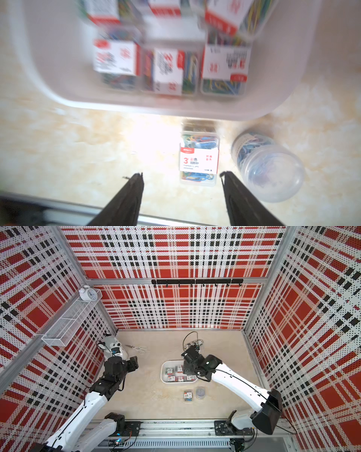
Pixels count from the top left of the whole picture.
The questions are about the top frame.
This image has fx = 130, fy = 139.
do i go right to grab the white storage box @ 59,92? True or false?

False

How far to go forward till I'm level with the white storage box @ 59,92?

Roughly 5.5 cm

